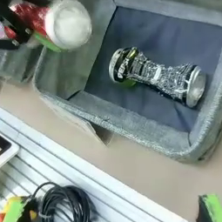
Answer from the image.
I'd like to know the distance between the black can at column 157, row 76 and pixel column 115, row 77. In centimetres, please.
around 6.2 cm
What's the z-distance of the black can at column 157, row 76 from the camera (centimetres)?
around 42.3 cm
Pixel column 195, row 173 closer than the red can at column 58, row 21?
no
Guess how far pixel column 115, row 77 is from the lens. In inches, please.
around 17.7 in
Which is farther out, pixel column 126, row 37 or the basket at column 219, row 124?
pixel column 126, row 37
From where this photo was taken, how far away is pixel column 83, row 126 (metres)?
around 0.490 m
